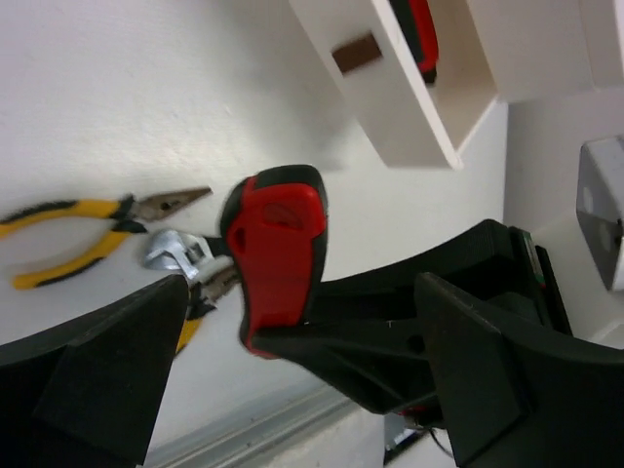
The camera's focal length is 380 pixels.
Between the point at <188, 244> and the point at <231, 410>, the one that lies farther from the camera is the point at <231, 410>.
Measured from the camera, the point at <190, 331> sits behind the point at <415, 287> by 198 mm.
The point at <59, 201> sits 272 mm from the camera.
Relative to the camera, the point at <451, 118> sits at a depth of 390 mm.
